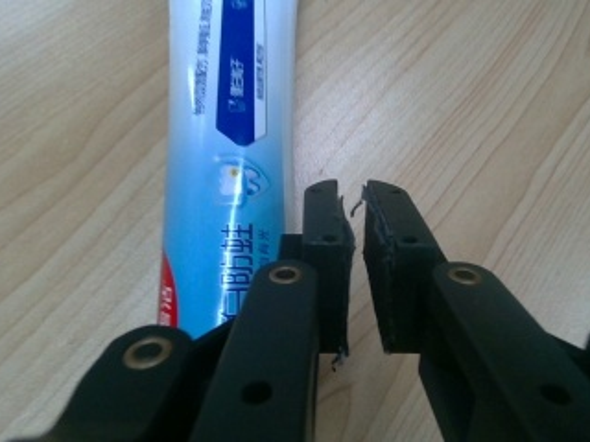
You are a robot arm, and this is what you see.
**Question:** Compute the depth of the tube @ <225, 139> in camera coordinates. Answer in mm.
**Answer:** ~118 mm

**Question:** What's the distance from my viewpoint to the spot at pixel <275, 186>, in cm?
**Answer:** ~11.9 cm

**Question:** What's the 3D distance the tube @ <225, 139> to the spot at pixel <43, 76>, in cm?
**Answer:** ~9.1 cm

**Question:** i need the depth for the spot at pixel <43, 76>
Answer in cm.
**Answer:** ~15.9 cm

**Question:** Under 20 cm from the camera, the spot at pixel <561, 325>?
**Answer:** yes

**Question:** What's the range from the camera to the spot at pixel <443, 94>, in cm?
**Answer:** ~16.1 cm

